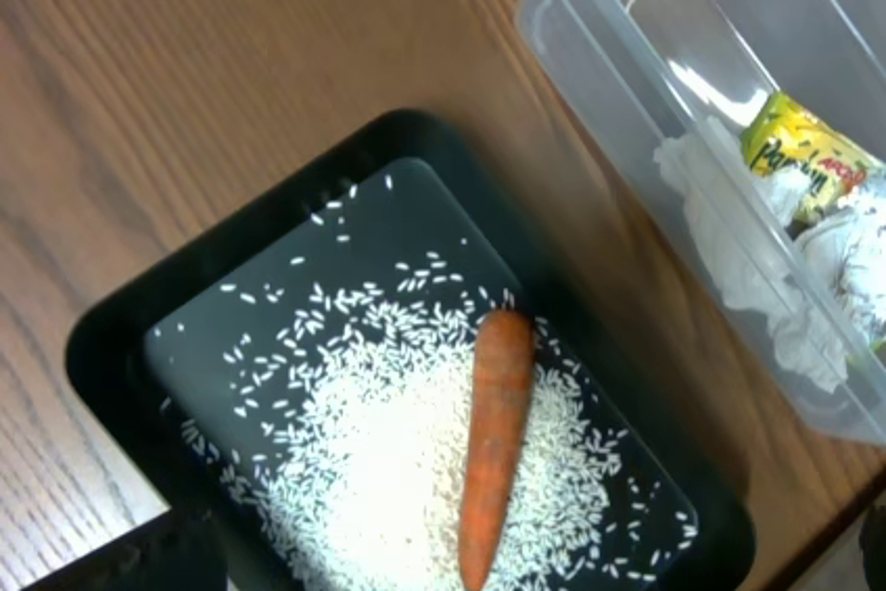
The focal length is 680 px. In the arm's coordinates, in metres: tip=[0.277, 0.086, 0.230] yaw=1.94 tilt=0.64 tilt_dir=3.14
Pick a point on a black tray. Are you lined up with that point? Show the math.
Black tray: pixel (120, 351)
Going straight down, the gripper lands at: (404, 430)
Gap right in the picture ≈ -0.123 m
Gap up in the picture ≈ 0.034 m
Picture right, in the arm's axes = (cos(yaw), sin(yaw)) = (cos(1.94), sin(1.94)) = (-0.361, 0.933)
Picture up, in the arm's axes = (-sin(yaw), cos(yaw)) = (-0.933, -0.361)
Move = gap right * picture right + gap up * picture up = -0.123 * (-0.361, 0.933) + 0.034 * (-0.933, -0.361) = (0.013, -0.127) m
New position = tip + move = (0.277, 0.086) + (0.013, -0.127) = (0.290, -0.041) m
Length of the move = sqrt(0.013^2 + (-0.127)^2) = 0.128 m
Lined up (within 0.02 m)? 0.128 >= 0.02, so no
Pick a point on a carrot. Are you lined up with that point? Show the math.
Carrot: pixel (504, 345)
Going straight down, the gripper lands at: (404, 430)
Gap right in the picture ≈ 0.041 m
Gap up in the picture ≈ 0.040 m
Picture right, in the arm's axes = (cos(yaw), sin(yaw)) = (cos(1.94), sin(1.94)) = (-0.361, 0.933)
Picture up, in the arm's axes = (-sin(yaw), cos(yaw)) = (-0.933, -0.361)
Move = gap right * picture right + gap up * picture up = 0.041 * (-0.361, 0.933) + 0.040 * (-0.933, -0.361) = (-0.052, 0.024) m
New position = tip + move = (0.277, 0.086) + (-0.052, 0.024) = (0.225, 0.110) m
Length of the move = sqrt((-0.052)^2 + 0.024^2) = 0.057 m
Lined up (within 0.02 m)? 0.057 >= 0.02, so no
